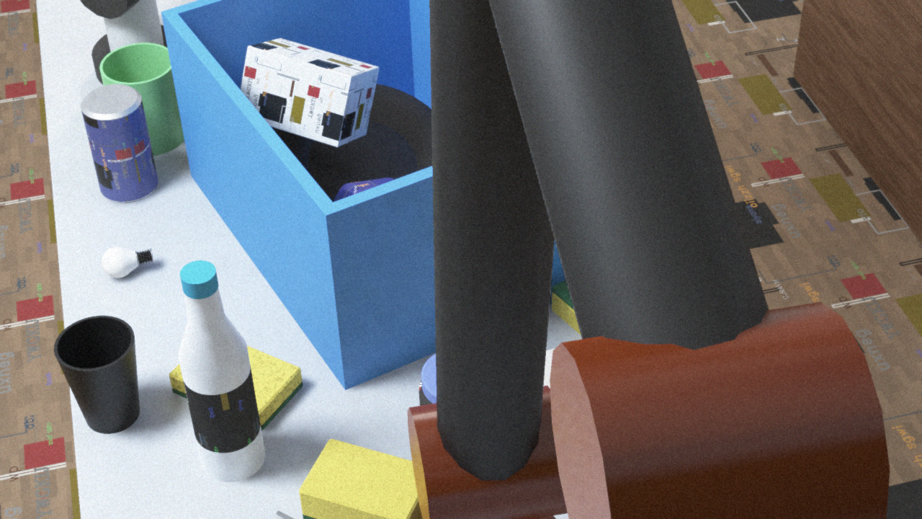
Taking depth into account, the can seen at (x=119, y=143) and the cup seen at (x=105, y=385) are 0.36 m apart.
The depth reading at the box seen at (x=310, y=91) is 1.56 m.
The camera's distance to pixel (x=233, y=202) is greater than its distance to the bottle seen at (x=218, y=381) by 0.30 m.
